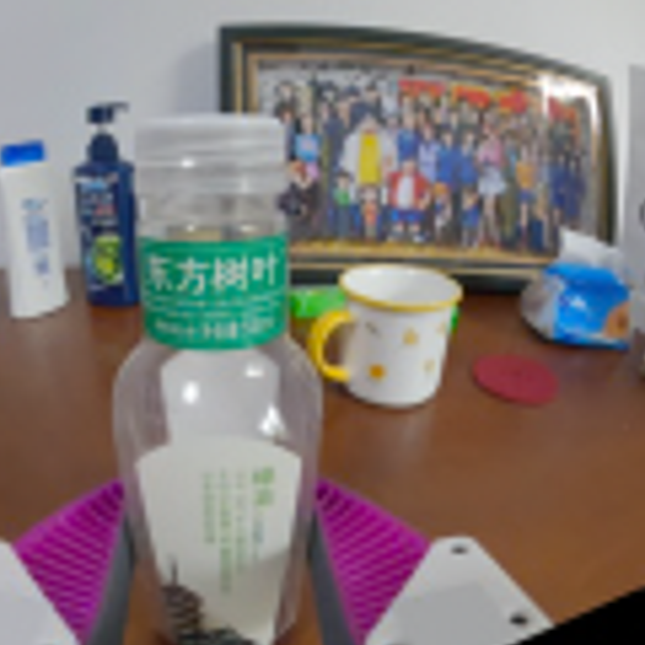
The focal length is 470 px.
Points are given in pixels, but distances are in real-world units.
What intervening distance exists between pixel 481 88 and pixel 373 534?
0.630 meters

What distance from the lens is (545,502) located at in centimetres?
26.1

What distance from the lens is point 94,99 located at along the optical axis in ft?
1.850

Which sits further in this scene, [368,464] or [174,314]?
[368,464]

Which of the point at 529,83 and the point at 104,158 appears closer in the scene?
the point at 104,158

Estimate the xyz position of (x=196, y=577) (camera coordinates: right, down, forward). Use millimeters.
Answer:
(-33, 75, 118)

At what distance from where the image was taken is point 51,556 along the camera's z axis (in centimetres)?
8.6

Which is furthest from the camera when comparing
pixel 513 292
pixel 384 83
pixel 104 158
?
pixel 513 292

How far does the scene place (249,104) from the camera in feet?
1.776

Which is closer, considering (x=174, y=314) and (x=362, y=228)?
(x=174, y=314)

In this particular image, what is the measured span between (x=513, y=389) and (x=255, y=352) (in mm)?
342

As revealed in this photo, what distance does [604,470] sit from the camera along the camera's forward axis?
28.5cm

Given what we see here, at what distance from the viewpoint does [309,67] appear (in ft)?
1.803

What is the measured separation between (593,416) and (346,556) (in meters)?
0.340

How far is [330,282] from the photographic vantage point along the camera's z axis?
23.38 inches

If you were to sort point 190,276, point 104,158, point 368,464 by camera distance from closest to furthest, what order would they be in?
point 190,276 → point 368,464 → point 104,158

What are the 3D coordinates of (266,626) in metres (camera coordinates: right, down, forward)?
(-0.013, 0.103, 0.135)

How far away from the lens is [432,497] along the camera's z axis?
270 millimetres

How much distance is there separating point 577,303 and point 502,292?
0.163 m

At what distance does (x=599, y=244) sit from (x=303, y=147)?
387 millimetres

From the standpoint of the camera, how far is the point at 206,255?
9.8cm

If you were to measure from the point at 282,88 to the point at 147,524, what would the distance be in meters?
0.565

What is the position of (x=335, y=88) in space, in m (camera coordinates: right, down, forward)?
(0.029, -0.299, 0.557)
